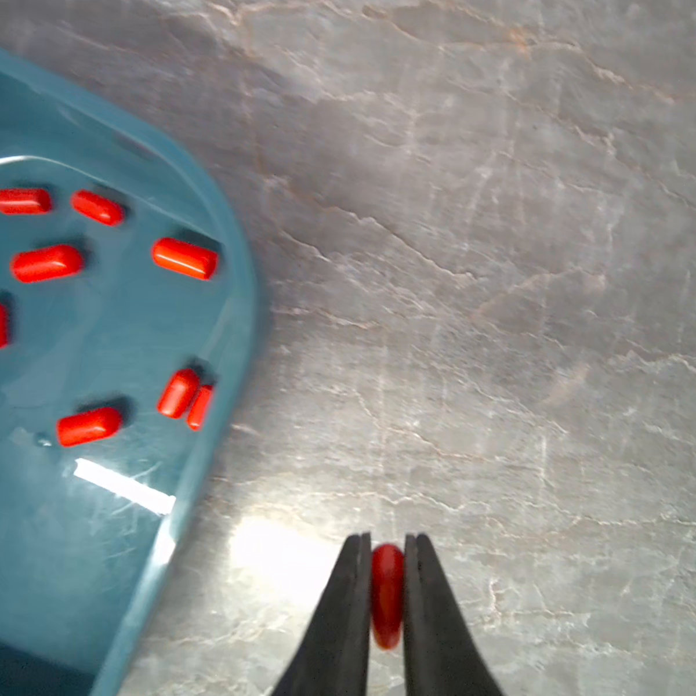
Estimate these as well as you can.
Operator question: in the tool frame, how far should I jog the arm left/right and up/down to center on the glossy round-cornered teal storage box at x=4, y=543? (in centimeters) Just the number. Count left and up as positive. (16.3, -6.0)
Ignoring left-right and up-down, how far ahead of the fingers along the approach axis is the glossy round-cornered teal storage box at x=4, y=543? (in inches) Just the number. 2.0
